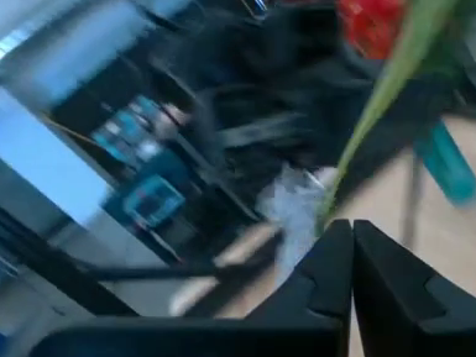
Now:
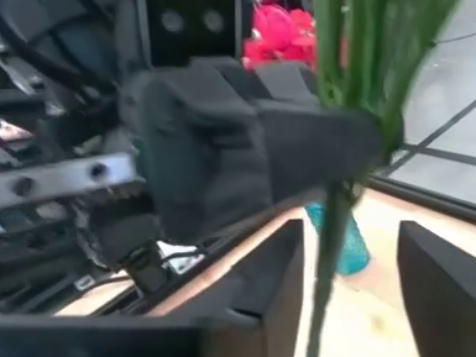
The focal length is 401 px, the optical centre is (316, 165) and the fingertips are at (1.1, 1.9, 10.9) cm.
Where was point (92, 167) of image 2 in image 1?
[245, 131]
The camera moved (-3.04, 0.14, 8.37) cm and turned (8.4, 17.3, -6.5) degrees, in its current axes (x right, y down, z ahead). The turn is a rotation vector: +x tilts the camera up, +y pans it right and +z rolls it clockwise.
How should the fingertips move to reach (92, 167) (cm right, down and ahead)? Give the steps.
Match in image 1: (245, 131)
Lens distortion: too large to triangulate
Estimated depth ≈ 13.0 cm
Right of the camera = (x - centre x) * depth / focal length = (92 - 316) * 13.0 / 401 = -7.3 cm
Down from the camera = (y - centre y) * depth / focal length = (167 - 165) * 13.0 / 401 = 0.1 cm
Offset = (right, down, depth) - fingertips = (-7.3, 0.1, 13.0) - (1.1, 1.9, 10.9) = (-8.4, -1.8, 2.1) cm
Would the fingertips close on that exact spot? no
